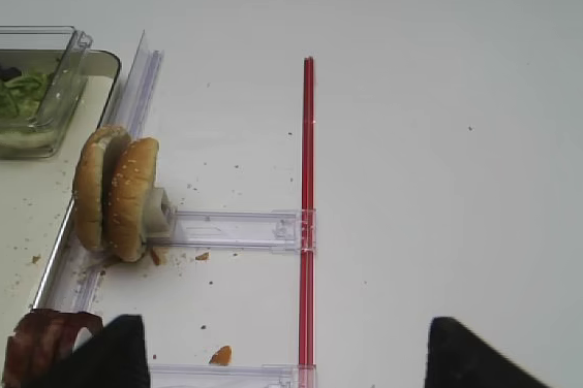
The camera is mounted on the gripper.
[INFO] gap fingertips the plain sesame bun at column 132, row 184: 9.8 inches.
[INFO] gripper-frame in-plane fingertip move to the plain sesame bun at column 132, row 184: 4.0 inches to the left; 1.2 inches down.
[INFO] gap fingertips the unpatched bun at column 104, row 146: 10.5 inches.
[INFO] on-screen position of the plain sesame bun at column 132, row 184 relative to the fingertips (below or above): Above.
